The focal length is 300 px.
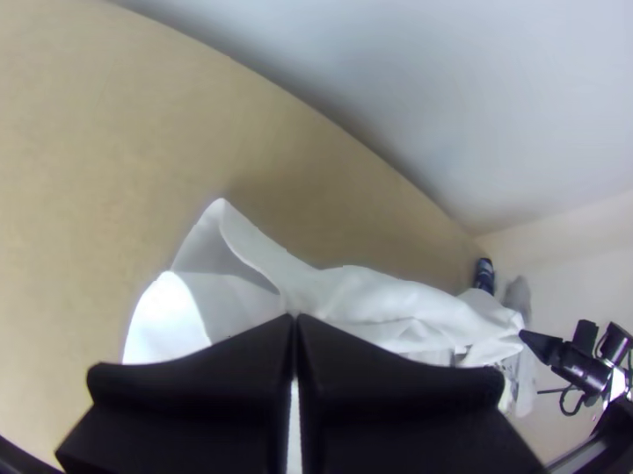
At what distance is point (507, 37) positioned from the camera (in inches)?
13.02

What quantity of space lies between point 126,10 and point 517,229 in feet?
4.23

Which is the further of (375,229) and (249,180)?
(375,229)

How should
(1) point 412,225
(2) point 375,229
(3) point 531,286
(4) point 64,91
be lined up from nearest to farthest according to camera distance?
(4) point 64,91 < (2) point 375,229 < (1) point 412,225 < (3) point 531,286

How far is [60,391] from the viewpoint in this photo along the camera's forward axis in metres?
0.10

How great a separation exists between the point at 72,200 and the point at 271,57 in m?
0.40

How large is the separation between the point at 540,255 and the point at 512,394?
65.6cm

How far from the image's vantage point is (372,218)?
350 millimetres

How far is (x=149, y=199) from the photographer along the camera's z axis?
17.0cm

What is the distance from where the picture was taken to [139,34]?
18.0 cm

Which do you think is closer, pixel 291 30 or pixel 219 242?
pixel 219 242

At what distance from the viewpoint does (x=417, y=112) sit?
53.0 cm

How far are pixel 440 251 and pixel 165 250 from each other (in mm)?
441

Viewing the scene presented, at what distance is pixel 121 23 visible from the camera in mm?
168

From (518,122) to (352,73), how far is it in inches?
14.69

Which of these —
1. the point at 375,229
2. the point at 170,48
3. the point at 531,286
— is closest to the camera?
the point at 170,48

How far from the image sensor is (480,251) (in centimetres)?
72.7

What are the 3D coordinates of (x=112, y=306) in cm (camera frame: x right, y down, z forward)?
(-11.3, 3.9, 13.9)

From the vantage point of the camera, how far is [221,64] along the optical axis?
0.787 feet

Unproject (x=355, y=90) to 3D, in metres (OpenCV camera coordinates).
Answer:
(0.073, -0.259, 0.492)

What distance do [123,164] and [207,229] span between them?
0.07 metres

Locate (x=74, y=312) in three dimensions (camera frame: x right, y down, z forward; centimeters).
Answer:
(-12.9, 4.0, 12.1)

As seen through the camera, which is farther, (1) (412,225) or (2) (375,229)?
(1) (412,225)
